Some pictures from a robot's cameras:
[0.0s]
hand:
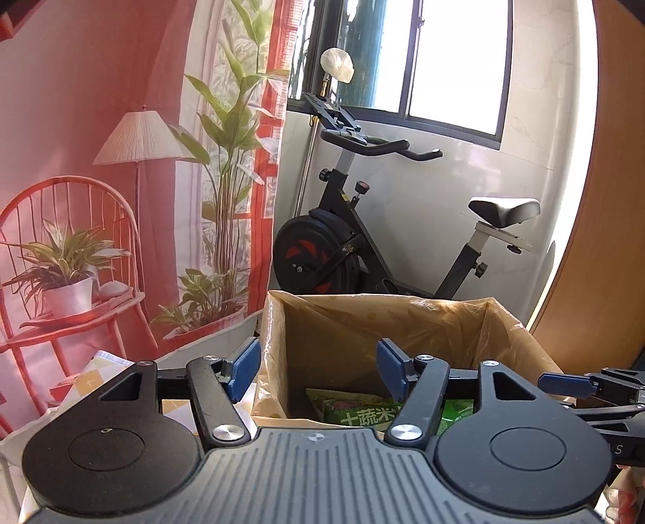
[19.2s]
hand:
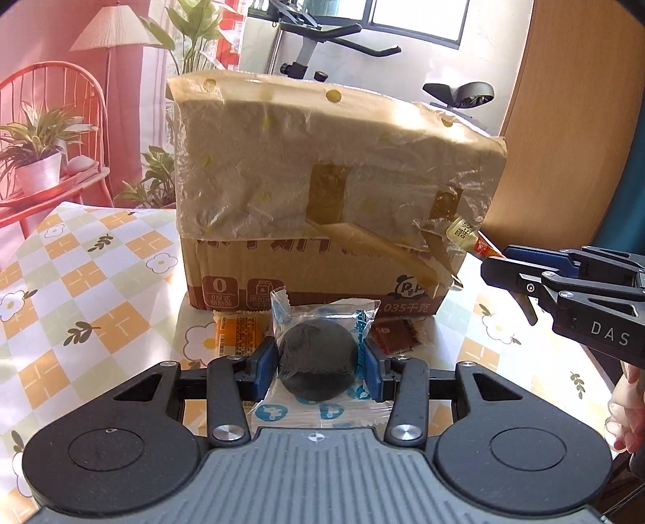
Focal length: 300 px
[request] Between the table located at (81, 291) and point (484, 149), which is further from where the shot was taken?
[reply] The table located at (81, 291) sits farther back.
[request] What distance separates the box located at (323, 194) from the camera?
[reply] I'd say 9.0 inches.
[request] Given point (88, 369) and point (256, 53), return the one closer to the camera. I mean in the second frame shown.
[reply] Point (88, 369), I think.
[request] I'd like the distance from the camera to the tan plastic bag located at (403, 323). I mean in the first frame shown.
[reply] Around 13.8 inches.
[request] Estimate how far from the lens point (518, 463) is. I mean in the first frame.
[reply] It's 1.7 inches away.
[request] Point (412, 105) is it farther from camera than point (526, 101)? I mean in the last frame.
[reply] nope
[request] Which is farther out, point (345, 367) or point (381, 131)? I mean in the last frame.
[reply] I think point (381, 131).
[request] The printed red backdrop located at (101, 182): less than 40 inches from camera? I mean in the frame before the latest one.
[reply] yep
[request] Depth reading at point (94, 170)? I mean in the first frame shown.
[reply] It's 19.4 inches away.
